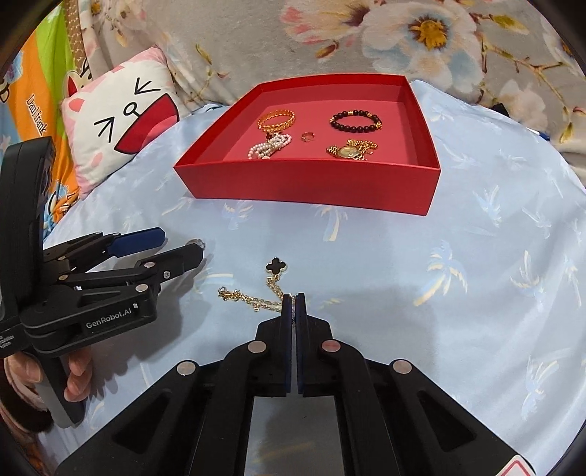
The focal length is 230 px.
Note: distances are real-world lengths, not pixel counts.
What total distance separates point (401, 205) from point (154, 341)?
0.218 m

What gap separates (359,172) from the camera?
0.150 metres

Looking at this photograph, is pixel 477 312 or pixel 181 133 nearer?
pixel 477 312

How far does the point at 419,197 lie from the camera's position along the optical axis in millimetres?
150

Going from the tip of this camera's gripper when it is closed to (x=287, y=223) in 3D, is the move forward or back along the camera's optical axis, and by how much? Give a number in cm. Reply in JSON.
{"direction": "forward", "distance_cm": 5.6}

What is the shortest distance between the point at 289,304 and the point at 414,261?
0.305 feet

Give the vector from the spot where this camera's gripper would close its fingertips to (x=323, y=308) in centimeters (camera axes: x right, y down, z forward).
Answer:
(1.7, 0.1, 0.5)

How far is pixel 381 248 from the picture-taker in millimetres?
154

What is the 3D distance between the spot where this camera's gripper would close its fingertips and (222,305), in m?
0.054

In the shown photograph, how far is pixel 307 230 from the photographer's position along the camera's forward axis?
0.177m

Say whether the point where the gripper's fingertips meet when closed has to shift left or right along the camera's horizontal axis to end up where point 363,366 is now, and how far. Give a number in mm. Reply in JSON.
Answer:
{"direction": "right", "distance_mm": 22}

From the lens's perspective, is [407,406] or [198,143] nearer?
[407,406]

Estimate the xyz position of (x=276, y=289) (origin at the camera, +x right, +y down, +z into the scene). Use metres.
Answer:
(-0.012, 0.029, 0.149)

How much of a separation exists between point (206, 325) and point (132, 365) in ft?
0.251

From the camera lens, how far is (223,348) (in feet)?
0.418

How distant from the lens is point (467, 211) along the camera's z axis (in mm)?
157

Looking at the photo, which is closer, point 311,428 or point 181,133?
point 311,428

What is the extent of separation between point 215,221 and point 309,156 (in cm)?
12.3

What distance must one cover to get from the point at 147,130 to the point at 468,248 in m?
0.634

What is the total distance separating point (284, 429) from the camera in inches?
3.59

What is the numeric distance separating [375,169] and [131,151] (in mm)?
563

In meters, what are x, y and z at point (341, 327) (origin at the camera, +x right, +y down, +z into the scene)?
(0.027, 0.048, 0.125)

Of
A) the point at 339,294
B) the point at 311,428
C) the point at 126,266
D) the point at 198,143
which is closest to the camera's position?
the point at 311,428

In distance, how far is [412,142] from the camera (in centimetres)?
21.7

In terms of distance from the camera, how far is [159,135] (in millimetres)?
435

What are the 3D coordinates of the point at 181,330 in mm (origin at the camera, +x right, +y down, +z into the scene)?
(-80, 60, 139)

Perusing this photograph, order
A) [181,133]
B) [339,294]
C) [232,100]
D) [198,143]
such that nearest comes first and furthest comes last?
[339,294]
[198,143]
[181,133]
[232,100]
